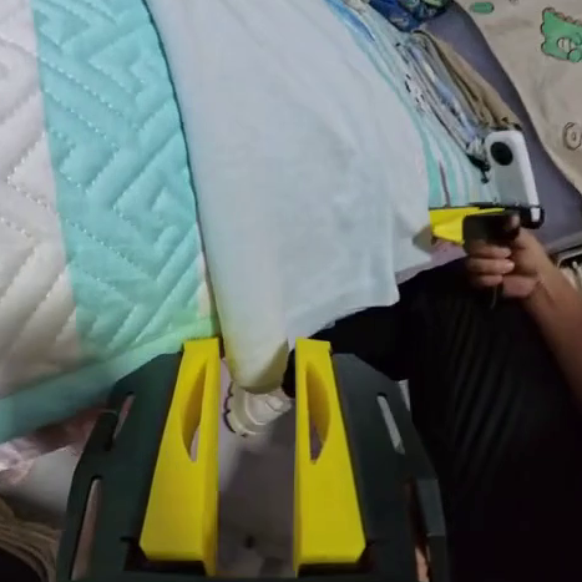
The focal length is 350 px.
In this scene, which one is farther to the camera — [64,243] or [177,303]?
[177,303]

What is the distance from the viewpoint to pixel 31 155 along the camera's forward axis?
0.095 metres

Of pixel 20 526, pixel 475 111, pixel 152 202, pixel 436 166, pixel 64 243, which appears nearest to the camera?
pixel 64 243

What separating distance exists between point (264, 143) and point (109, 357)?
0.136m

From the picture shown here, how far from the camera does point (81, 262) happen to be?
0.112m

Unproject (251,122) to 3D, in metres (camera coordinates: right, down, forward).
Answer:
(-0.020, -0.091, 0.179)

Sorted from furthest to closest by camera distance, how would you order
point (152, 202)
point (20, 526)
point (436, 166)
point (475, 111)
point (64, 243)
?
point (475, 111)
point (436, 166)
point (20, 526)
point (152, 202)
point (64, 243)

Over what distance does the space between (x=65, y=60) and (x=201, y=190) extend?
0.084m

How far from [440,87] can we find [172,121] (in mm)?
1052

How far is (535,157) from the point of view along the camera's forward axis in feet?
3.477

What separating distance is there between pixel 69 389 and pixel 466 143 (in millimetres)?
1096

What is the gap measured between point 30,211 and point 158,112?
0.074 metres

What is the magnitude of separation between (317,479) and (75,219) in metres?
0.114

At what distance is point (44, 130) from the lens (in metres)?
0.098

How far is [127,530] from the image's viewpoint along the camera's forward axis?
5.5cm

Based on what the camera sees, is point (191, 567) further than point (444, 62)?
No

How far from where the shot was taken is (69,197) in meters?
0.107

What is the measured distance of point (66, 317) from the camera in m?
0.108

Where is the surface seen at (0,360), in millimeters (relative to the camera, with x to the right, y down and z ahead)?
(-95, 20, 88)

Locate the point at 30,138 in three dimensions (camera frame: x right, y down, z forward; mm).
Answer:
(-87, -56, 95)

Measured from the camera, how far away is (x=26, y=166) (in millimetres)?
94

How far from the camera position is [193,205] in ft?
0.514

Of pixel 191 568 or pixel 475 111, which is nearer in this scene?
pixel 191 568
